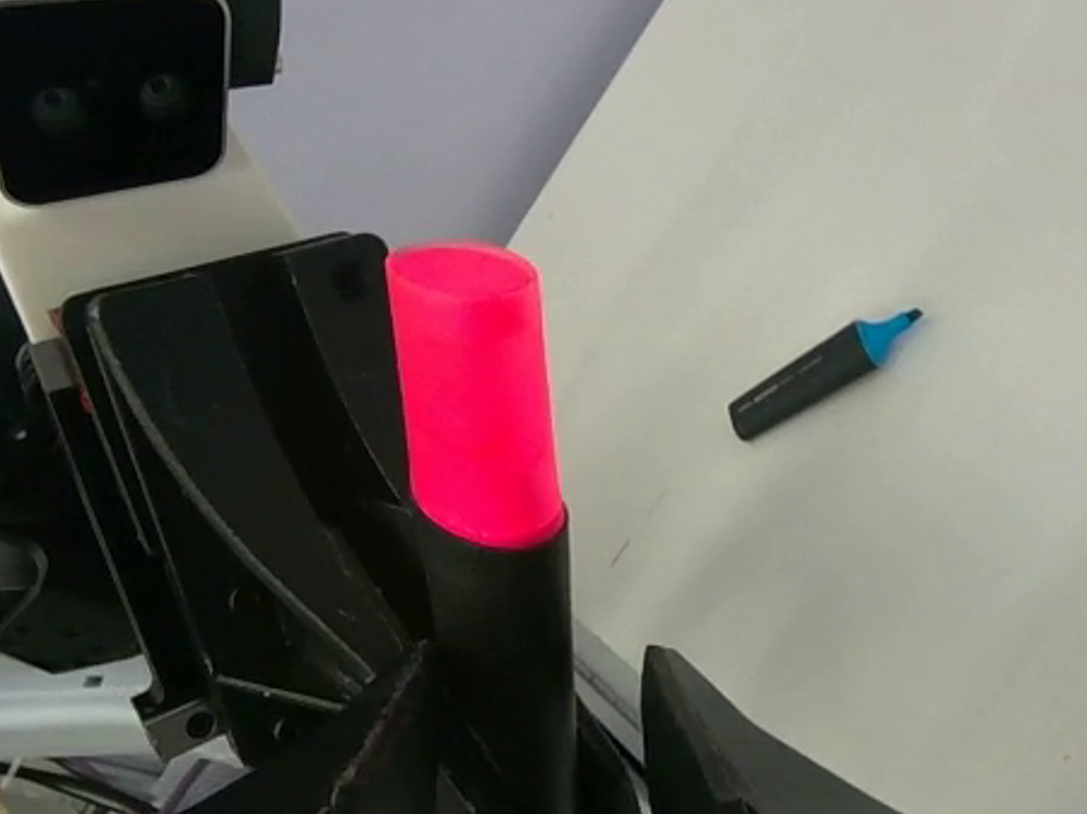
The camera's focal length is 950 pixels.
I need the width of the pink cap at column 471, row 338. I need it in meters. A rough figure will do. Number only.
0.02
Please tell me the depth of the pink cap at column 471, row 338 as seen from the camera. I need it in meters. A rough figure will do. Number only.
0.11
What's the span of the pink cap at column 471, row 338 along its longest direction, in meters? A rough figure will do. Number only.
0.04
